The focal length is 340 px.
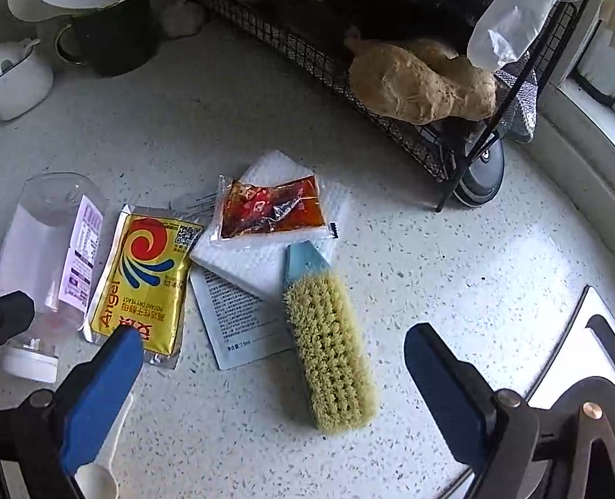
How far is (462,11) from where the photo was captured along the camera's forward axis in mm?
173

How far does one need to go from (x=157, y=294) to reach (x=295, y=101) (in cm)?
20.0

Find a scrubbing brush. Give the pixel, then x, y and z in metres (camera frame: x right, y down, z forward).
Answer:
(328, 342), at (0.011, 0.048, 0.169)

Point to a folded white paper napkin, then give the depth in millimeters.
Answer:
(266,254), 206 millimeters

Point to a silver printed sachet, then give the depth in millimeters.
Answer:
[239, 314], 196 millimeters

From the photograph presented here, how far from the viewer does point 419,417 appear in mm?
178

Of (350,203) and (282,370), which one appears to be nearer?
(282,370)

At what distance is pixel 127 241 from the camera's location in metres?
0.199

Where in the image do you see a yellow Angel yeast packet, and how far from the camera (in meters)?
[144,287], 0.189 meters

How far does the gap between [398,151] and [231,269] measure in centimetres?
16.4

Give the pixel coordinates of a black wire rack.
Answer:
(404, 142)

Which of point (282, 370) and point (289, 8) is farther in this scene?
point (289, 8)

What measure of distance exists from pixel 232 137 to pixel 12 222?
7.13 inches

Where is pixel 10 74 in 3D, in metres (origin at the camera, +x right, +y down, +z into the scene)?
(-0.314, -0.186, 0.219)

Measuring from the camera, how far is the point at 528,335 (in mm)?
204

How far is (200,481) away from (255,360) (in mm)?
81

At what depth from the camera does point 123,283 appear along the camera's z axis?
189 millimetres

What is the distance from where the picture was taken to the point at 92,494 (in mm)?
135

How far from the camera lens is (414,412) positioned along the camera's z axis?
179 millimetres

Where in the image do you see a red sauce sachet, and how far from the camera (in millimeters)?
(269, 209), 211 millimeters

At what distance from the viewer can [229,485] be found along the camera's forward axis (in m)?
0.152

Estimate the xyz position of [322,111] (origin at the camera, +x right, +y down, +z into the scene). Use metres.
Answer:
(0.015, -0.119, 0.275)
